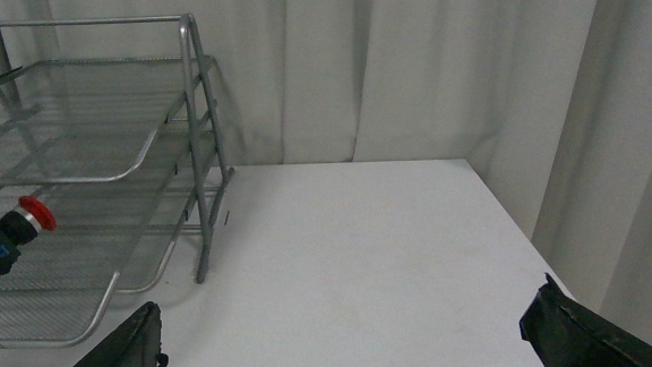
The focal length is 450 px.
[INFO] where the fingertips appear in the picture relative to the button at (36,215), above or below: below
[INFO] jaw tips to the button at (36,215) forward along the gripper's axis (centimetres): 24
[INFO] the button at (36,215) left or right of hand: left
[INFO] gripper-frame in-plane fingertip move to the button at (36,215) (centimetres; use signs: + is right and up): -22, -12
